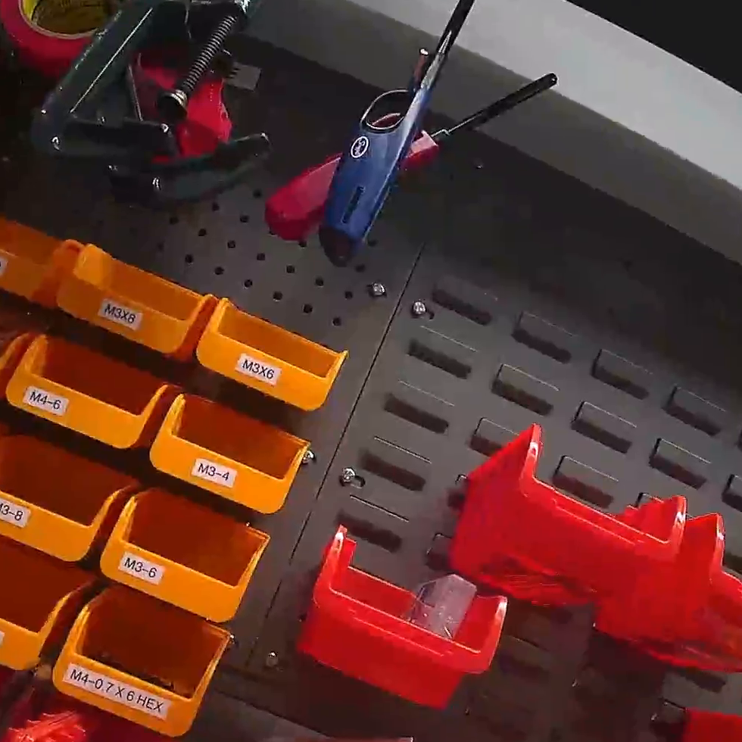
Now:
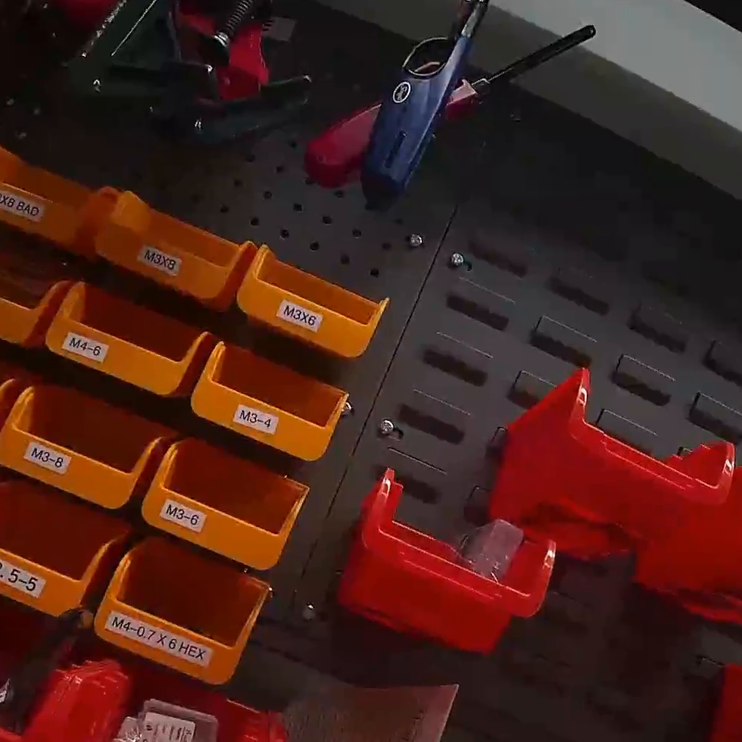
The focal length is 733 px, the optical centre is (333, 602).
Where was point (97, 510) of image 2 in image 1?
[56, 563]
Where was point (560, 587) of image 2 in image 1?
[522, 634]
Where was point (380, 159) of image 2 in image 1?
[338, 215]
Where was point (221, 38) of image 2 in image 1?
[179, 96]
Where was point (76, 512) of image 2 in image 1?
[35, 565]
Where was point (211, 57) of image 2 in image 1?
[170, 114]
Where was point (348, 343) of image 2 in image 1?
[306, 396]
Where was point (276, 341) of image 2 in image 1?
[238, 392]
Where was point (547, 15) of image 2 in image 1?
[516, 57]
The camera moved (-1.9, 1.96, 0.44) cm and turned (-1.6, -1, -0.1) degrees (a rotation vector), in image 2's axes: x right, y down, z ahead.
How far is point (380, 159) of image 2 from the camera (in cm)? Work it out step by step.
In image 1: (338, 215)
Lens distortion: too large to triangulate
Estimated depth ≈ 45.0 cm
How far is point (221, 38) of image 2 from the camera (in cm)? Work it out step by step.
In image 1: (179, 96)
Lens distortion: too large to triangulate
Estimated depth ≈ 39.8 cm
